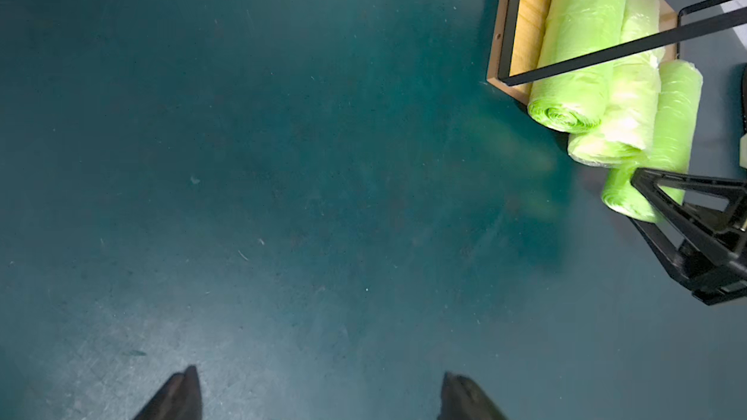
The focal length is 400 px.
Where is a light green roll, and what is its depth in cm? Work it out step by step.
Pixel: (679, 102)
Edges: (628, 215), (696, 69)
Size in the image = √((696 − 628)² + (215 − 69)²) = 161 px
Physical size ≈ 14.1 cm
Distance = focal length × physical size / size in the image = 400 × 14.1 / 161 = 35.0 cm
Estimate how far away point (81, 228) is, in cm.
18.7
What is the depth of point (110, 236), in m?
0.19
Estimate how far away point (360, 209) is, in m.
0.26
